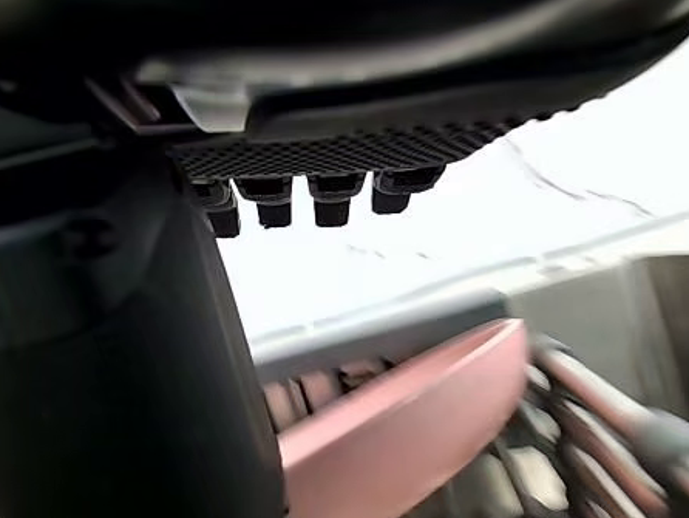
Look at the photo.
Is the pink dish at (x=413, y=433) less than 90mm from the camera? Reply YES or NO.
NO
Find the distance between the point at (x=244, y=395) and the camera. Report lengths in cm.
Roughly 6cm
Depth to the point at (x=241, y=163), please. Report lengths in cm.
Roughly 8cm
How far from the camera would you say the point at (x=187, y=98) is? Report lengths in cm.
Roughly 6cm
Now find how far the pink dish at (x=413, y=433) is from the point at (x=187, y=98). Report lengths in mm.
Roughly 111mm
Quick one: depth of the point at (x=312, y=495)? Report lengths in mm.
Roughly 127mm
